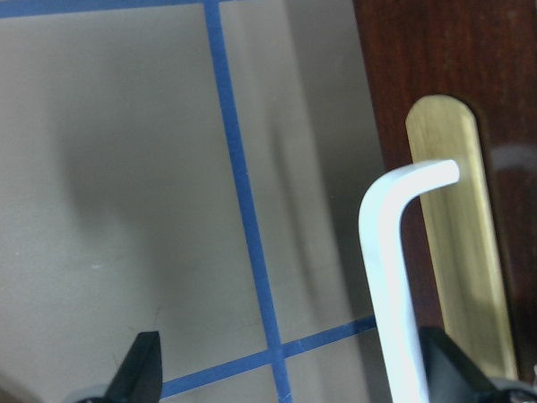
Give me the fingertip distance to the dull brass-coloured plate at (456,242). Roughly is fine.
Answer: around 7 cm
